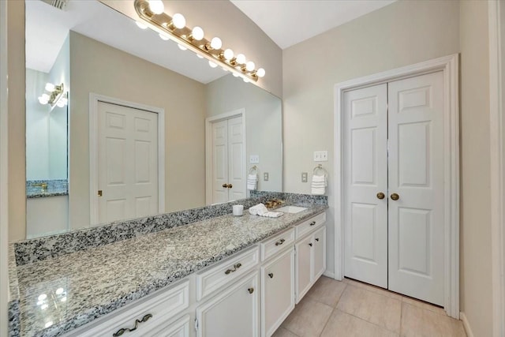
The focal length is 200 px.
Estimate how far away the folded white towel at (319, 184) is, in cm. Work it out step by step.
Edge pixels: (318, 175), (318, 195)
True size ≈ 20.9 cm
Apparent size = 195 - 175 = 20 px
Distance from the camera = focal length · true size / apparent size = 200 · 20.9 / 20 = 209.0 cm
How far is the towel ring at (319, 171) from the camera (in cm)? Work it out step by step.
Edge pixels: (312, 172), (327, 173)
True size ≈ 16.1 cm
Apparent size = √((327 - 312)² + (173 - 172)²) = 15 px
Distance from the camera = focal length · true size / apparent size = 200 · 16.1 / 15 = 214.7 cm
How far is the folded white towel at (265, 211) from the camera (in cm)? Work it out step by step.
Edge pixels: (249, 207), (282, 214)
True size ≈ 29.4 cm
Apparent size = √((282 - 249)² + (214 - 207)²) = 34 px
Distance from the camera = focal length · true size / apparent size = 200 · 29.4 / 34 = 172.9 cm
